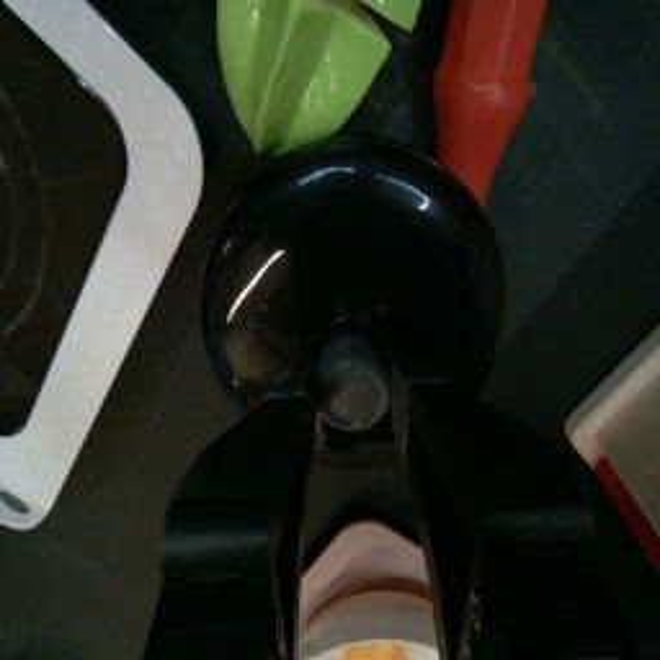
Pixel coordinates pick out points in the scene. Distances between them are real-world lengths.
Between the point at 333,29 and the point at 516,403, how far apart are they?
0.476 ft

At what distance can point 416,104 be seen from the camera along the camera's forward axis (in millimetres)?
151

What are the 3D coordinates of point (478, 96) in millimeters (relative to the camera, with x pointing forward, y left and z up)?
(131, -47, 56)

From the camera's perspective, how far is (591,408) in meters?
0.18

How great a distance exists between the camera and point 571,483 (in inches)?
2.86

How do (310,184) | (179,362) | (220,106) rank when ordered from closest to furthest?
(310,184), (220,106), (179,362)

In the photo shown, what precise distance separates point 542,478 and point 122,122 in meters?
0.13

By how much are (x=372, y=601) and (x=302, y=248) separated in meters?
0.16

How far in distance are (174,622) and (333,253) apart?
0.09 meters

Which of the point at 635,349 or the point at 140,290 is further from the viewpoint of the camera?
the point at 635,349

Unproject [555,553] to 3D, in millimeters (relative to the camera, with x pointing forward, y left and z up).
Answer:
(71, -40, -30)

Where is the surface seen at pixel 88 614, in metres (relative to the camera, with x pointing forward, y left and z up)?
(0.245, 0.149, -0.132)

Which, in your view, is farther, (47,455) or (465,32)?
(47,455)

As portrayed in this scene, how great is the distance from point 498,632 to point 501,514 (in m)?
0.01

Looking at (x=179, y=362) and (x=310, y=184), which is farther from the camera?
(x=179, y=362)

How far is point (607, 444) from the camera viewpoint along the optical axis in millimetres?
183

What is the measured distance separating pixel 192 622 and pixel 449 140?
131 mm

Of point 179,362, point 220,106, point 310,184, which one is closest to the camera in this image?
point 310,184

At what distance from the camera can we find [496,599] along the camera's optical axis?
6.8 centimetres

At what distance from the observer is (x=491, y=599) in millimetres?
70

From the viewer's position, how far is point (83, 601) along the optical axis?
0.792ft

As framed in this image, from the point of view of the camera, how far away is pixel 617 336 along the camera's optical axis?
178 millimetres

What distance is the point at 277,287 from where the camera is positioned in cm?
13.2
